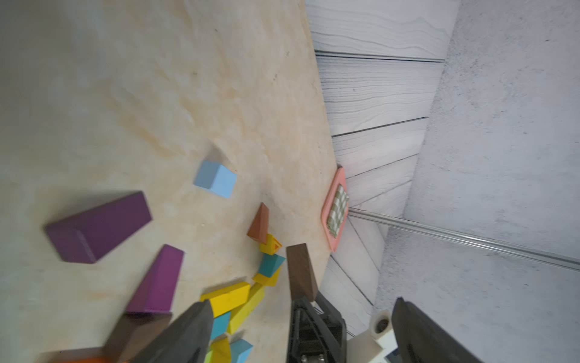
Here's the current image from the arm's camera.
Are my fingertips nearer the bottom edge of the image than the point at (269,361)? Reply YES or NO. NO
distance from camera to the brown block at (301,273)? 0.234 m
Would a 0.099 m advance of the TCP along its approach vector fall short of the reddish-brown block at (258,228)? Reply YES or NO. YES
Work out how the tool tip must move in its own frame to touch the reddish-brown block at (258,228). 0.064 m to the left / 0.115 m down / 0.214 m forward
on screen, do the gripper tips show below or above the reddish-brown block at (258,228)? below
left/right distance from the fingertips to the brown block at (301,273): 0.005 m to the right
